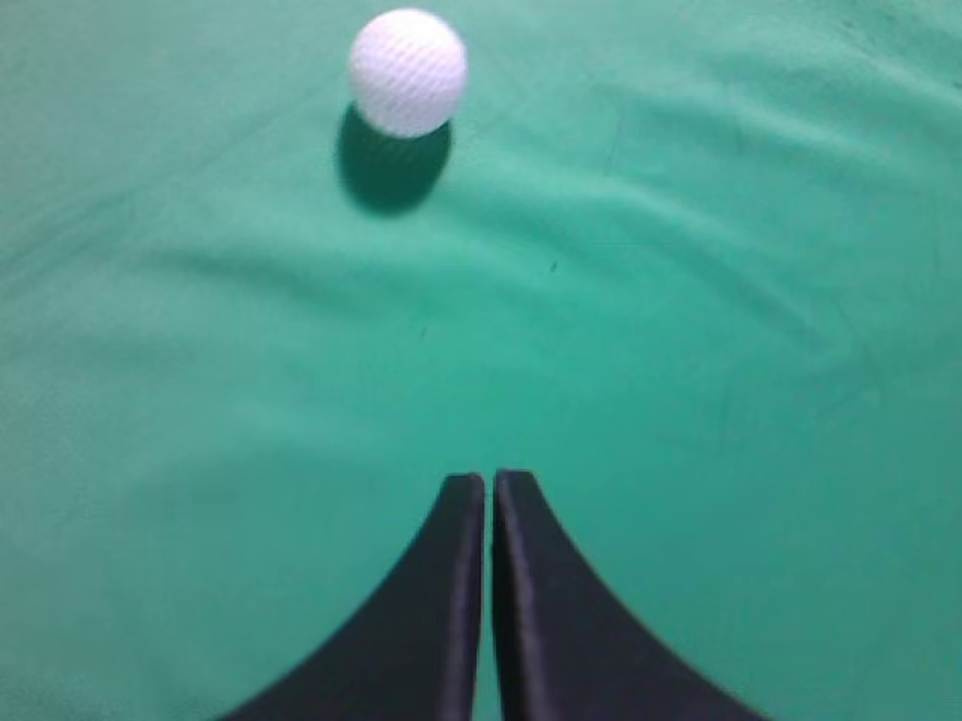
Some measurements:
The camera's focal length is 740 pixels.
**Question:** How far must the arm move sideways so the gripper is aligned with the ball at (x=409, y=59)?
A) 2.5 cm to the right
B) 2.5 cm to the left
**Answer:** B)

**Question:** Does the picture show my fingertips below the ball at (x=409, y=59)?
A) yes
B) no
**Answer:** A)

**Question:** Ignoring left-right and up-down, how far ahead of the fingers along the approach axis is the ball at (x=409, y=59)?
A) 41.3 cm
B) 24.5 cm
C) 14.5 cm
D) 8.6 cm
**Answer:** C)

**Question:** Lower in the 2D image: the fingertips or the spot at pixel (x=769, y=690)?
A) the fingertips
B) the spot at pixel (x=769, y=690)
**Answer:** B)

